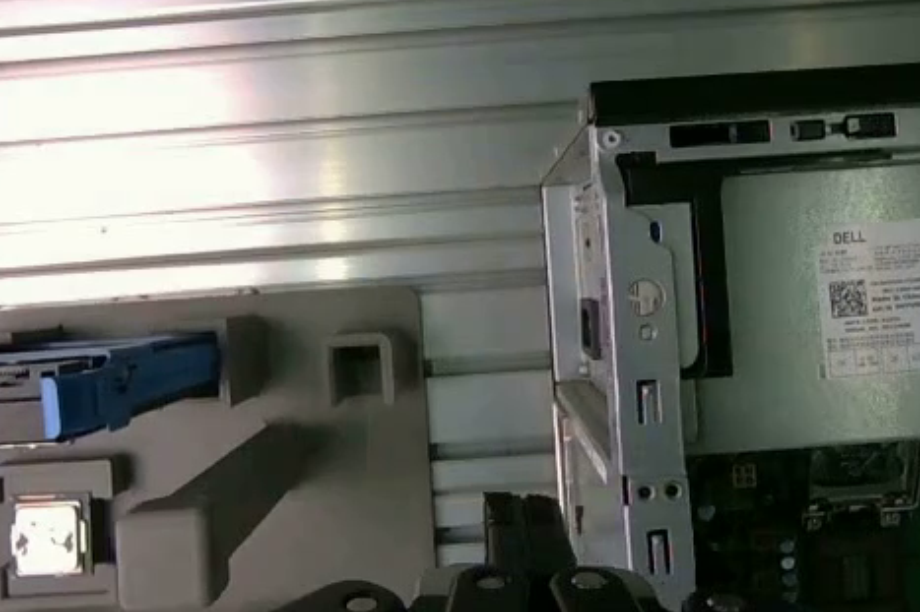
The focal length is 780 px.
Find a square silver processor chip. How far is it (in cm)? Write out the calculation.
Pixel: (50, 536)
Edges: (10, 538), (85, 538)
Apparent size = 85 - 10 = 75 px
Physical size ≈ 3.4 cm
Distance from the camera = focal length · physical size / apparent size = 780 · 3.4 / 75 = 35.4 cm
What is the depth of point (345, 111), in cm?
37.9
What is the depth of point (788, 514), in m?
0.347
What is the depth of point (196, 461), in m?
0.365
